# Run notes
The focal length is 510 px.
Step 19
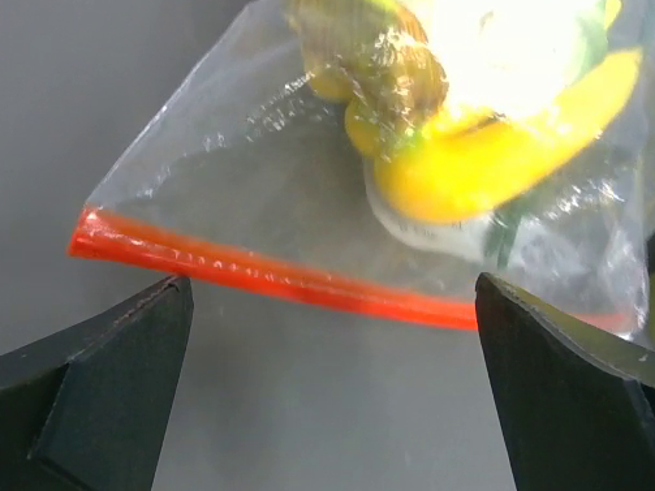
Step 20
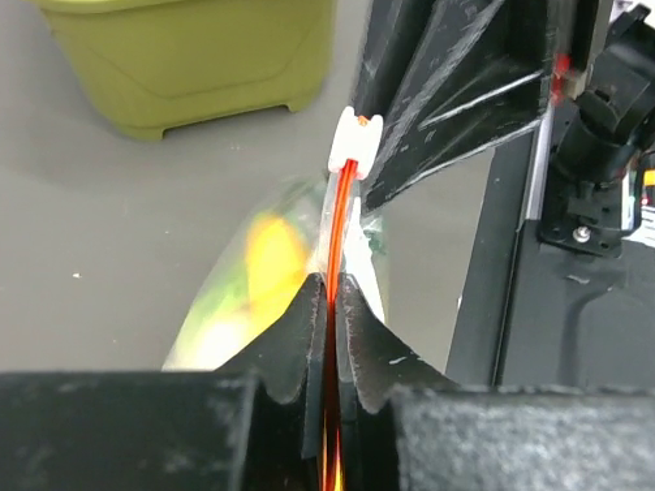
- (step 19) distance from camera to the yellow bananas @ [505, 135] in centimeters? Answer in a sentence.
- The distance from the camera to the yellow bananas @ [505, 135] is 20.0 cm.
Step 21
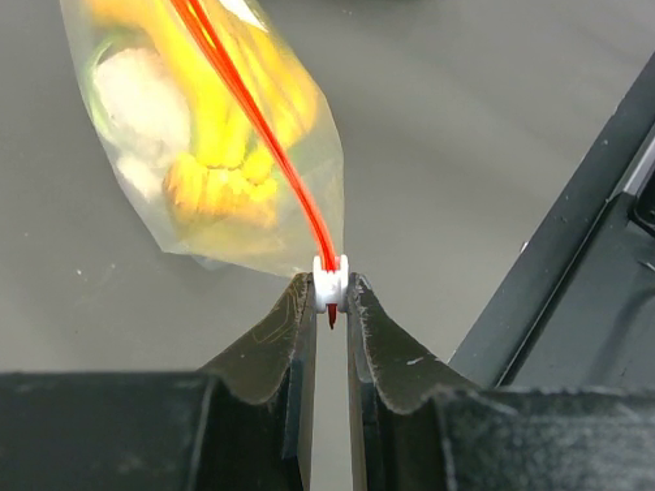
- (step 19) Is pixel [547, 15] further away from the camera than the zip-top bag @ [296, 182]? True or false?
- false
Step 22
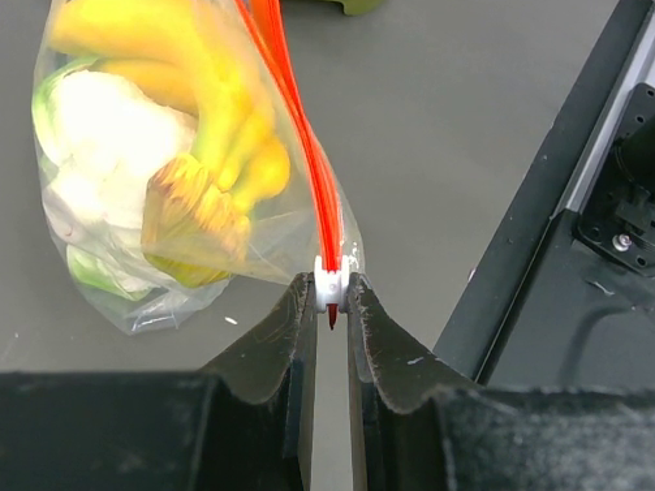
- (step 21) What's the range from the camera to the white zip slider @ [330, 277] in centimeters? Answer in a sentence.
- The camera is separated from the white zip slider @ [330, 277] by 13.7 cm.
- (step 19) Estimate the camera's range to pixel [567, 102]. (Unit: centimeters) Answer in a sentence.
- Pixel [567, 102] has a depth from the camera of 20.5 cm.
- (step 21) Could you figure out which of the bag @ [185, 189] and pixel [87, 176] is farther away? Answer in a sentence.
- As for the bag @ [185, 189] and pixel [87, 176], the farther away is pixel [87, 176].
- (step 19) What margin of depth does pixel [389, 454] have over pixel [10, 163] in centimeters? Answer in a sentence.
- Along the optical axis, pixel [389, 454] is offset behind pixel [10, 163] by 3.2 cm.
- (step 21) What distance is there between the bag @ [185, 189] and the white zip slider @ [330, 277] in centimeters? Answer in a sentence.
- The Euclidean distance from the bag @ [185, 189] to the white zip slider @ [330, 277] measures 10.8 cm.
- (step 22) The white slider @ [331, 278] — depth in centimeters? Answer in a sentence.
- Relative to the camera, the white slider @ [331, 278] sits at a depth of 13.6 cm.
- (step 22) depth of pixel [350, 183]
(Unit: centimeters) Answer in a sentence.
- Along the camera's viewing axis, pixel [350, 183] is 37.8 cm out.
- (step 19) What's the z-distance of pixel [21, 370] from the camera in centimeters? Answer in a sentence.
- Pixel [21, 370] is at a depth of 7.9 cm.
